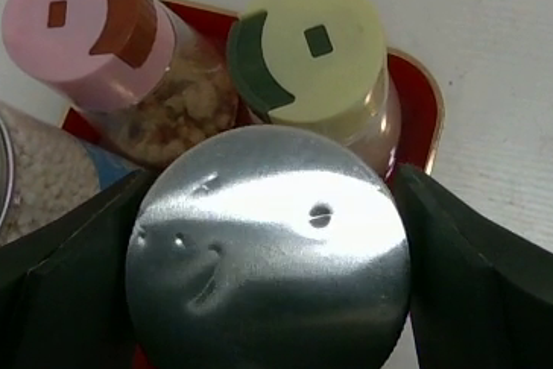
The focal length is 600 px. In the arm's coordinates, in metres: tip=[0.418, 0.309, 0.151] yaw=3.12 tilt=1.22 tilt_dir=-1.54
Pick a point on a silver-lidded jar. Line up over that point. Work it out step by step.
Silver-lidded jar: pixel (266, 272)
Spot straight below the gripper: (275, 181)
Gap right in the picture: about 0.004 m
Gap up in the picture: about -0.025 m
Picture right, in the arm's axes = (cos(yaw), sin(yaw)) = (cos(3.12), sin(3.12)) = (-1.000, 0.022)
Picture up, in the arm's axes = (-sin(yaw), cos(yaw)) = (-0.022, -1.000)
Move = gap right * picture right + gap up * picture up = 0.004 * (-1.000, 0.022) + (-0.025) * (-0.022, -1.000) = (-0.003, 0.025) m
Goal = tip + move = (0.418, 0.309) + (-0.003, 0.025) = (0.415, 0.334) m
Distance to move = sqrt((-0.003)^2 + 0.025^2) = 0.025 m
Already lined up (within 0.02 m)? 0.025 >= 0.02, so no
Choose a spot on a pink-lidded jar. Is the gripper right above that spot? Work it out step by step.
Pink-lidded jar: pixel (84, 28)
Spot straight below the gripper: (275, 181)
Gap right in the picture: about -0.062 m
Gap up in the picture: about 0.053 m
Picture right, in the arm's axes = (cos(yaw), sin(yaw)) = (cos(3.12), sin(3.12)) = (-1.000, 0.022)
Picture up, in the arm's axes = (-sin(yaw), cos(yaw)) = (-0.022, -1.000)
Move = gap right * picture right + gap up * picture up = -0.062 * (-1.000, 0.022) + 0.053 * (-0.022, -1.000) = (0.061, -0.054) m
Goal = tip + move = (0.418, 0.309) + (0.061, -0.054) = (0.479, 0.255) m
Distance to move = sqrt(0.061^2 + (-0.054)^2) = 0.081 m
Lined up (within 0.02 m)? 0.081 >= 0.02, so no
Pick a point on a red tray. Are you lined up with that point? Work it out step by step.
Red tray: pixel (423, 94)
Spot straight below the gripper: (275, 181)
Gap right in the picture: about 0.047 m
Gap up in the picture: about 0.059 m
Picture right, in the arm's axes = (cos(yaw), sin(yaw)) = (cos(3.12), sin(3.12)) = (-1.000, 0.022)
Picture up, in the arm's axes = (-sin(yaw), cos(yaw)) = (-0.022, -1.000)
Move = gap right * picture right + gap up * picture up = 0.047 * (-1.000, 0.022) + 0.059 * (-0.022, -1.000) = (-0.048, -0.058) m
Goal = tip + move = (0.418, 0.309) + (-0.048, -0.058) = (0.370, 0.251) m
Distance to move = sqrt((-0.048)^2 + (-0.058)^2) = 0.075 m
Lined up (within 0.02 m)? 0.075 >= 0.02, so no
